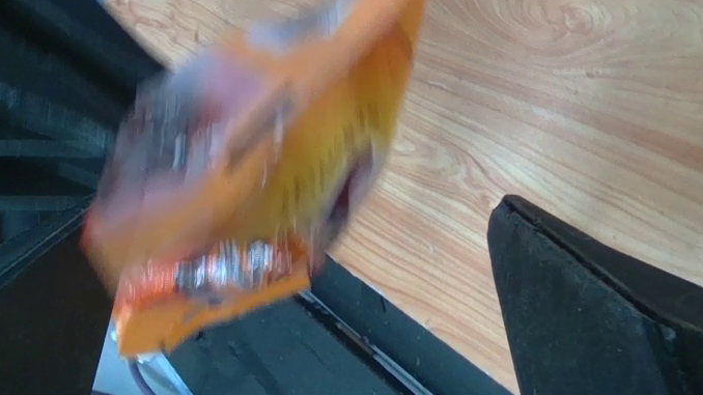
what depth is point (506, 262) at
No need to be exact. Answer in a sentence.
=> Point (506, 262) has a depth from the camera of 0.14 m.
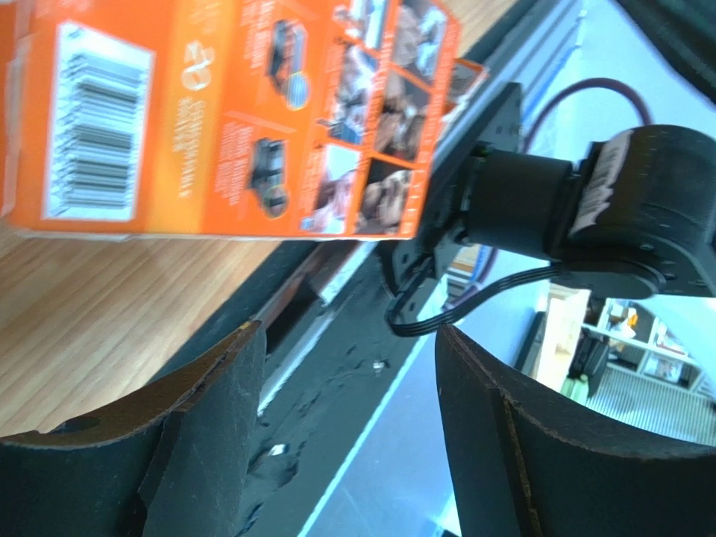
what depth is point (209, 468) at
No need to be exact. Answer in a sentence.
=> Point (209, 468) has a depth from the camera of 0.09 m.
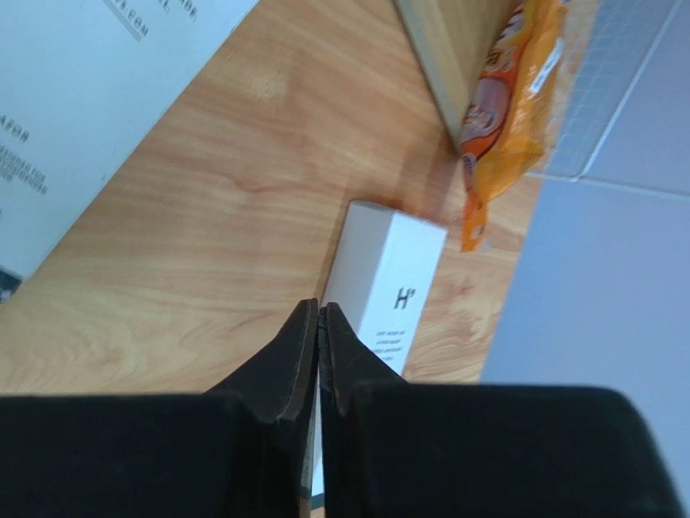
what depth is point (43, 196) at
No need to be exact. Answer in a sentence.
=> Point (43, 196) has a depth from the camera of 0.12 m.
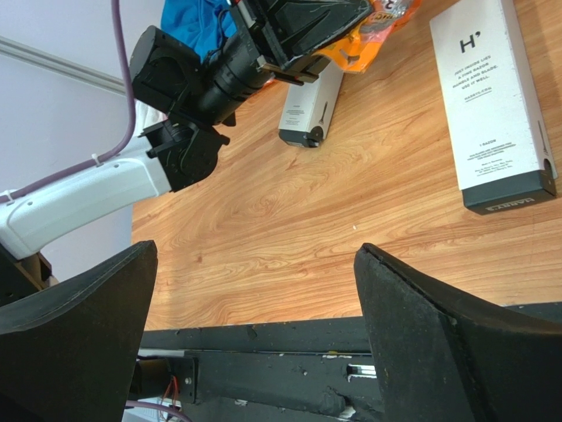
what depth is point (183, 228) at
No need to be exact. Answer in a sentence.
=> Point (183, 228) has a depth from the camera of 0.73 m.
